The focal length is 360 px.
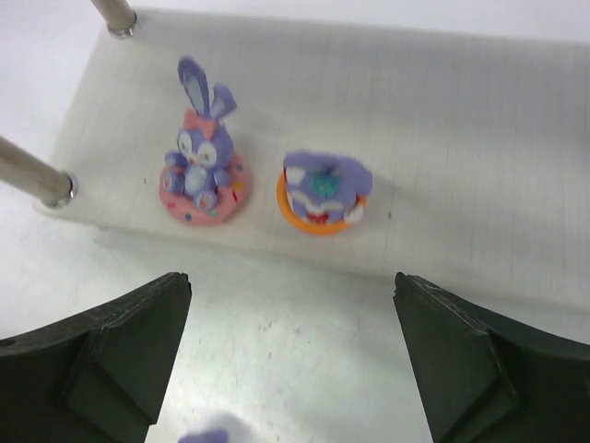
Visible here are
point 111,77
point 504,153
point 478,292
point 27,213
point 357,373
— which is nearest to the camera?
point 478,292

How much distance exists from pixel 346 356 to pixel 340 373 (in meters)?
0.013

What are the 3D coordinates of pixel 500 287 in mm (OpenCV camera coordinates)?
(130, 42, 226)

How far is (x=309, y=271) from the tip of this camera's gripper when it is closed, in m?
0.157

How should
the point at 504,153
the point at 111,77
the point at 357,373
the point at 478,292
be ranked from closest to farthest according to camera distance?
1. the point at 478,292
2. the point at 504,153
3. the point at 357,373
4. the point at 111,77

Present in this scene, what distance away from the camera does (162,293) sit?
11.8 centimetres

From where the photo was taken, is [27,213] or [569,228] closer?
[569,228]

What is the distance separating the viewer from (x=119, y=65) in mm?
303

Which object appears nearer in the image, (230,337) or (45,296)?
(230,337)

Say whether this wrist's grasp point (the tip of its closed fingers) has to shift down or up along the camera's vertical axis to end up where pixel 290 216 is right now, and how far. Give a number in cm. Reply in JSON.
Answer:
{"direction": "up", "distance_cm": 2.1}

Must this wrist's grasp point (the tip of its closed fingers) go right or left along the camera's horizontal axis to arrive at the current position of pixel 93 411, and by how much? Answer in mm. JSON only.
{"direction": "left", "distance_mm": 41}

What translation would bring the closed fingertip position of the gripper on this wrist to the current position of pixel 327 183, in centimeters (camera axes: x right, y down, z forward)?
(1.9, -3.6, 2.4)

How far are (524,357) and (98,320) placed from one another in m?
0.093

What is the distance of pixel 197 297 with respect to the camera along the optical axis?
30.6cm

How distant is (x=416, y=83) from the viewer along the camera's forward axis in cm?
27.3

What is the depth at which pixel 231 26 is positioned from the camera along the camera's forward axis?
1.002ft

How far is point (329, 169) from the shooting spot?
165 millimetres

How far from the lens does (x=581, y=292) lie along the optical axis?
22.1 centimetres

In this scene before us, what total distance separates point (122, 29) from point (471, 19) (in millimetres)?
333

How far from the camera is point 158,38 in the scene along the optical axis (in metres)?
0.308

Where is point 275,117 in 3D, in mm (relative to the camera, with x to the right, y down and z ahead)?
(-14, -78, 275)

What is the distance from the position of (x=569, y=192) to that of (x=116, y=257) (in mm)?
356

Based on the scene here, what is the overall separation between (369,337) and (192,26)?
298 millimetres

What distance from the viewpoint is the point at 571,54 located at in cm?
26.8

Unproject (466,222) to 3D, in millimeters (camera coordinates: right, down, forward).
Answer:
(115, 2, 239)

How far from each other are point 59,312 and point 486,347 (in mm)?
344
